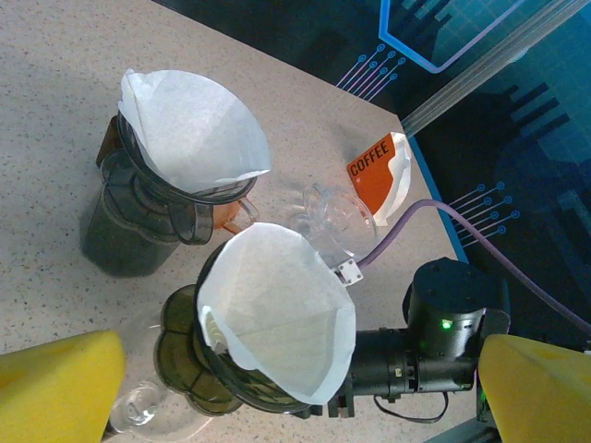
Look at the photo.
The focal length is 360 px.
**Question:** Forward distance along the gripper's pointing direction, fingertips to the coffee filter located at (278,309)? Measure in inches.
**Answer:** 4.6

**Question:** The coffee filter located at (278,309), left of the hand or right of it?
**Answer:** left

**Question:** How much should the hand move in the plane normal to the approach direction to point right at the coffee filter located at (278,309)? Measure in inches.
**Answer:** 0.6 to the left, then 3.4 down

